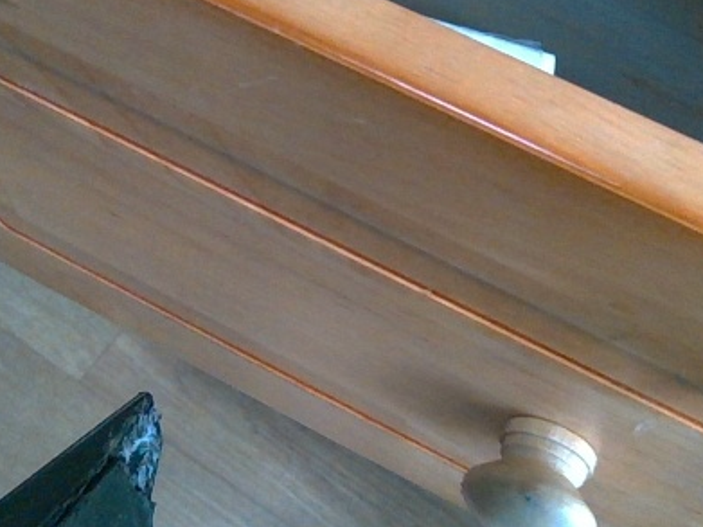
- The knob at (531, 486) sits on which side of the fingers, left or right?
- Right
- Within 0.4 inches, is the end effector aimed at the drawer at (349, 223)?
- No
- please estimate depth for the knob at (531, 486)
Give it in inches.
- 4.6 inches
